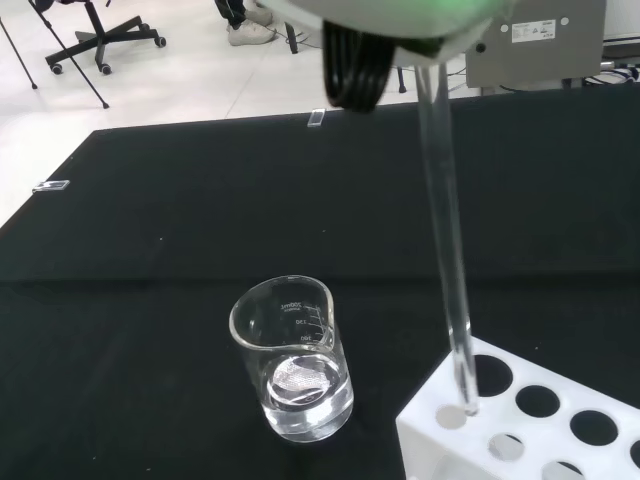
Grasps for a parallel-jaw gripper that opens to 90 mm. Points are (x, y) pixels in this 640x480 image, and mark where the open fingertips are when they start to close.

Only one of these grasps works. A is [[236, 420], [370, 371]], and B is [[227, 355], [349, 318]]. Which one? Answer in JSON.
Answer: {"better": "B", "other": "slips"}

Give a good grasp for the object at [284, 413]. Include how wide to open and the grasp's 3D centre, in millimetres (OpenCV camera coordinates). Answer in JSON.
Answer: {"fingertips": [[225, 363], [354, 320]], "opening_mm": 89, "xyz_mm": [-21, 66, 402]}

